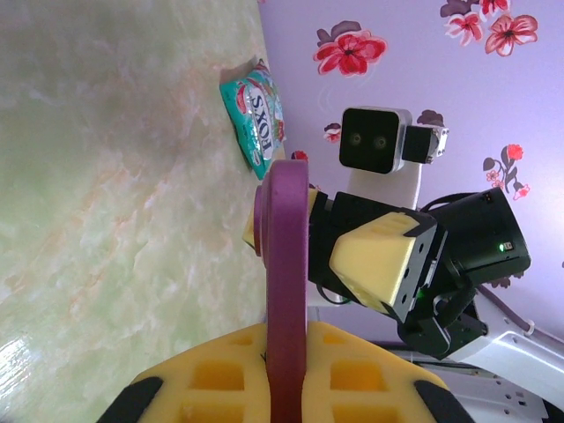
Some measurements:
Between pixel (x=386, y=115) and pixel (x=244, y=54), which is nearer the lens? Reply in plain English. That's pixel (x=386, y=115).
What's the depth to pixel (x=409, y=160) in inches? Reply in plain English. I'd say 9 inches.
How far back from pixel (x=404, y=319) is pixel (x=508, y=149) along the optical axis in inches? Reply in plain English. I'd say 15 inches.
What distance separates pixel (x=43, y=164) from the camera in inches? Reply in plain English. Its depth is about 8 inches.
the depth at pixel (x=11, y=323) in inches? Reply in plain English. Close to 7 inches.
Judging from the image, how far is pixel (x=244, y=54) from pixel (x=43, y=164) in inches? Reply in plain English. I get 14 inches.
